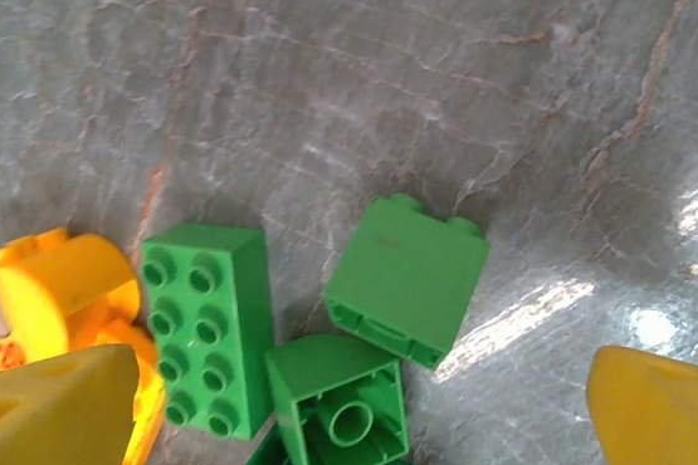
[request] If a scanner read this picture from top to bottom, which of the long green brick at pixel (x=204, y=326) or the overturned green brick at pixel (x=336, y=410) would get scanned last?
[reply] the overturned green brick
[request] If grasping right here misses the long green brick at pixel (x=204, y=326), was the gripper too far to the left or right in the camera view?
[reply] right
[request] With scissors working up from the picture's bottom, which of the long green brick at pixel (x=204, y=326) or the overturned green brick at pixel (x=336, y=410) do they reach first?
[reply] the overturned green brick
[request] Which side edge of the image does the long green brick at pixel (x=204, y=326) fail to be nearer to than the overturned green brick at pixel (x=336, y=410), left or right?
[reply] right
